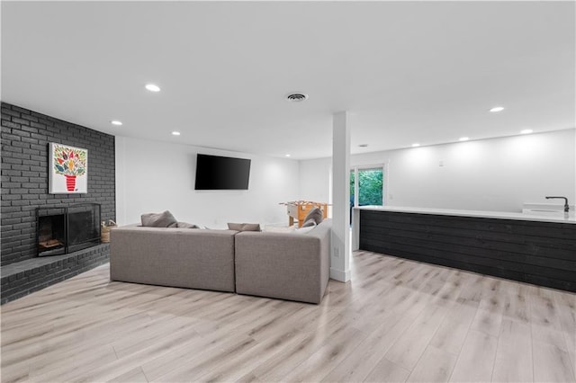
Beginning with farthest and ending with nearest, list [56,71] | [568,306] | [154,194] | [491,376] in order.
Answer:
[154,194]
[568,306]
[56,71]
[491,376]

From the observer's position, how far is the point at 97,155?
4.34 meters

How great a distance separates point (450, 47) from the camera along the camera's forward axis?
1766 millimetres

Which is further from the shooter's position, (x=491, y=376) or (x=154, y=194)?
(x=154, y=194)

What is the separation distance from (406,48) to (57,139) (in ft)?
15.1

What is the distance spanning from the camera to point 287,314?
2.41 metres

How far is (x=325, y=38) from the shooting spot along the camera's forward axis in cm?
166

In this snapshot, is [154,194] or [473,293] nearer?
[473,293]

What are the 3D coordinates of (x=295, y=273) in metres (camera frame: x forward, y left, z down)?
(2.65, -0.08, 0.90)

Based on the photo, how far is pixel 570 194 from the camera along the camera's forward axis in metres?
4.17

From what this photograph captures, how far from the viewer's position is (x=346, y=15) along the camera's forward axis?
145cm

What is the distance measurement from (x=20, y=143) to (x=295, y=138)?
4.09 meters

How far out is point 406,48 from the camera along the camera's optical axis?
178 cm

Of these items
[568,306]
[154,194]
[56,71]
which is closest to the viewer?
[56,71]

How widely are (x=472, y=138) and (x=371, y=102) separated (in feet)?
11.3

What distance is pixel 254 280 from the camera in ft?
9.20

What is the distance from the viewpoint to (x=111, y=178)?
4.59 m

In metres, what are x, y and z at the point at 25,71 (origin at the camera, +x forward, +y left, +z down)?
(2.12, 2.29, -1.05)

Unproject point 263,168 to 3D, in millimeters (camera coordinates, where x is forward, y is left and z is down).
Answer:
(7785, 793, -735)

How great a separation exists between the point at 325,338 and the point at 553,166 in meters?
5.22

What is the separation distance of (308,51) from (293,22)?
35 centimetres

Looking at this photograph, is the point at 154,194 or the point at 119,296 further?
the point at 154,194

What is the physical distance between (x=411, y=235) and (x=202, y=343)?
11.7ft
